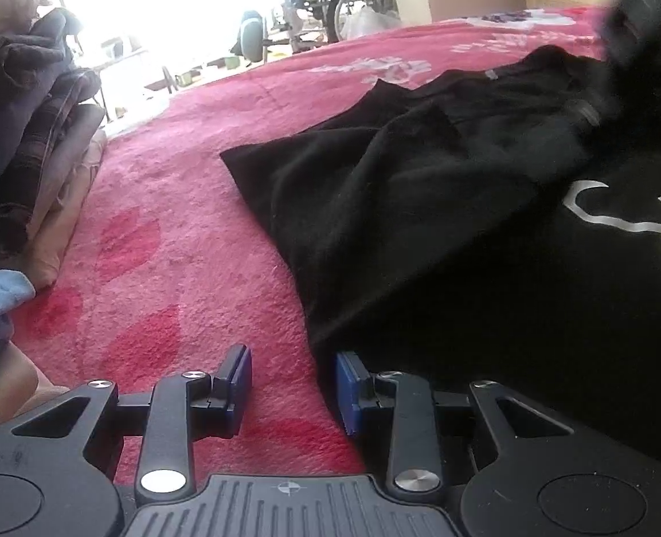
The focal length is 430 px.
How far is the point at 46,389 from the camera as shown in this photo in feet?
0.439

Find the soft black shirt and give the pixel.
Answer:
(490, 223)

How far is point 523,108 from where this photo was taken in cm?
27.5

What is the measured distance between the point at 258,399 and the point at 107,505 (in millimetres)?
95

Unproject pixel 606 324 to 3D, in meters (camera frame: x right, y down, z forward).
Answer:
(0.103, 0.021, 0.135)

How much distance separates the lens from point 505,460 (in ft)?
0.219

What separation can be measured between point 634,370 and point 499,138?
6.71 inches

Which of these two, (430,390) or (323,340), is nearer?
(430,390)

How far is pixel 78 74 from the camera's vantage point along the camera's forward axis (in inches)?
10.90

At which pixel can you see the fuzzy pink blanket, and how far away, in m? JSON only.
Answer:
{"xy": [175, 246], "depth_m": 0.226}

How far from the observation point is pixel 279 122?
0.328 m

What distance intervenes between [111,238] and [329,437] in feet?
0.640

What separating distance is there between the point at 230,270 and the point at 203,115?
0.803ft

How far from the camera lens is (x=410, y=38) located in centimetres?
47.1

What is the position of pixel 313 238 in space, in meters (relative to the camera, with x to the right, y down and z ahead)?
(-0.008, -0.013, 0.192)

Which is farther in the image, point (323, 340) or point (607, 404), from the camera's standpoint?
point (323, 340)

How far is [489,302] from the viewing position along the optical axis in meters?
0.156

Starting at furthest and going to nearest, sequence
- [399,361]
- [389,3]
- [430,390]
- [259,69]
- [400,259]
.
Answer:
1. [389,3]
2. [259,69]
3. [400,259]
4. [399,361]
5. [430,390]

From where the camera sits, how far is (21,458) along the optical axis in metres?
0.057
